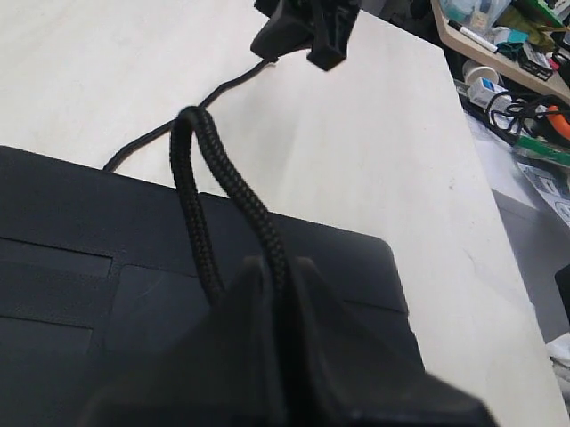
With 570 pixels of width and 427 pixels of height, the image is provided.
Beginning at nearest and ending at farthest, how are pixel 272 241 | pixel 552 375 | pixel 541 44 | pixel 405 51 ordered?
pixel 272 241, pixel 552 375, pixel 405 51, pixel 541 44

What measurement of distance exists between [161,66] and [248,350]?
0.448 meters

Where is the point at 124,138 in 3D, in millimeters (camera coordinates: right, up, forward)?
(-136, 48, 377)

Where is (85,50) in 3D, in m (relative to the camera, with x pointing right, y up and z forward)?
(-0.195, 0.142, 0.437)

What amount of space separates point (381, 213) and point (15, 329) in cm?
34.0

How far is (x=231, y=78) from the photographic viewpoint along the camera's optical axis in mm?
507

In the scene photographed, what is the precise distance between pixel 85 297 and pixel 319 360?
6.80 inches

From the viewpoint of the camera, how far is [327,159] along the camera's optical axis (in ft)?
1.556

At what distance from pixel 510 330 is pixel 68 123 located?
1.410 feet

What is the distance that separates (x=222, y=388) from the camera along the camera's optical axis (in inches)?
2.21

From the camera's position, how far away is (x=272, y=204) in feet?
1.293

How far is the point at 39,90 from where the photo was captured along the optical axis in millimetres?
376

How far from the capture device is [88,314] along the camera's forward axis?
20.2cm

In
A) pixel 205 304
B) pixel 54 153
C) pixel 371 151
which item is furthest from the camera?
pixel 371 151

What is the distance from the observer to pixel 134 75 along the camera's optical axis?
441 mm

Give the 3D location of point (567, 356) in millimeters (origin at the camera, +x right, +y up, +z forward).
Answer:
(857, -490, 1333)

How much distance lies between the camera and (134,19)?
511 millimetres

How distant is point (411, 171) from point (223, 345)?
0.487m

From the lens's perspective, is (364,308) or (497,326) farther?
(497,326)

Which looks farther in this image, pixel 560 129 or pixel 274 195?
pixel 560 129

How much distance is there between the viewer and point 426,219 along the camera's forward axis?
1.548ft

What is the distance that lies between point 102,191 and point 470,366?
31.1cm
